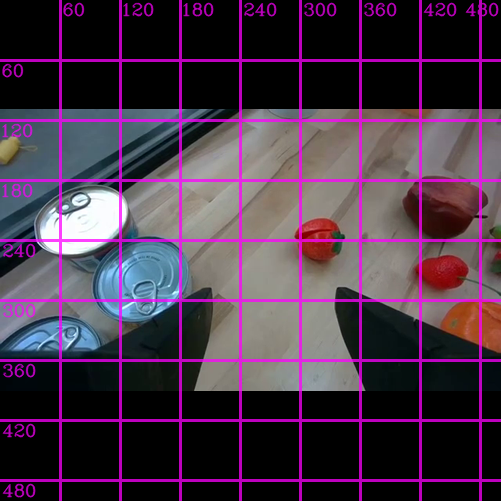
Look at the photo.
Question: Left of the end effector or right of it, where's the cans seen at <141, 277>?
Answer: Left.

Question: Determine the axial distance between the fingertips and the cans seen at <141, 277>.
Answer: 11.3 cm.

